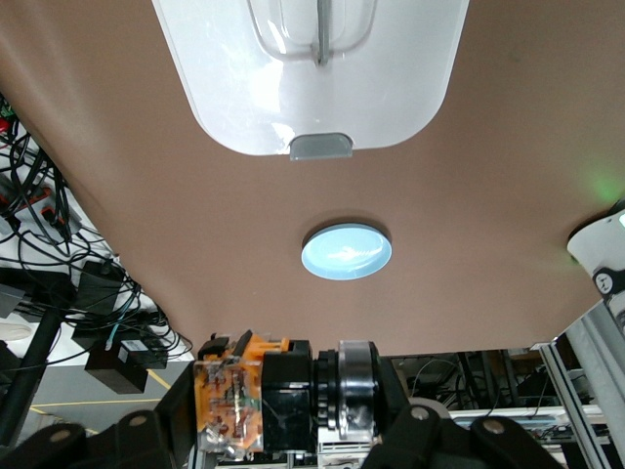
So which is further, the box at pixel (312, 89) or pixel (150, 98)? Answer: pixel (150, 98)
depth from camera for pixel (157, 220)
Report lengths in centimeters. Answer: 70.3
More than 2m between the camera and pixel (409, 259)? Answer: No
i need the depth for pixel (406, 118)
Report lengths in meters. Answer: 0.374
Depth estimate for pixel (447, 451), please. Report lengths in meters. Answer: 0.101
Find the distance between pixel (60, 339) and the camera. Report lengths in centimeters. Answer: 106.5
